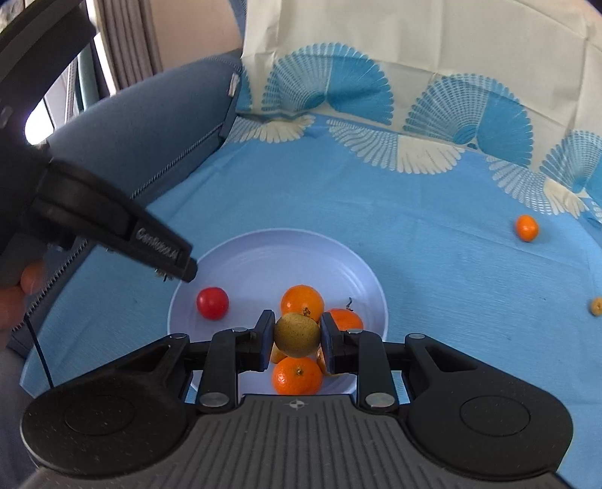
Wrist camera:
(1) Estimate how far from the lens the surface at (x=522, y=182) is.
A. 36.9 centimetres
B. 80.8 centimetres
Solution: A. 36.9 centimetres
(2) In this image, which is closer: the surface at (x=447, y=341) or the surface at (x=206, y=61)?
A. the surface at (x=447, y=341)
B. the surface at (x=206, y=61)
Solution: A. the surface at (x=447, y=341)
(3) What's the distance to the surface at (x=536, y=274) from the camera position?
A. 26.6 centimetres
B. 16.9 centimetres
Solution: A. 26.6 centimetres
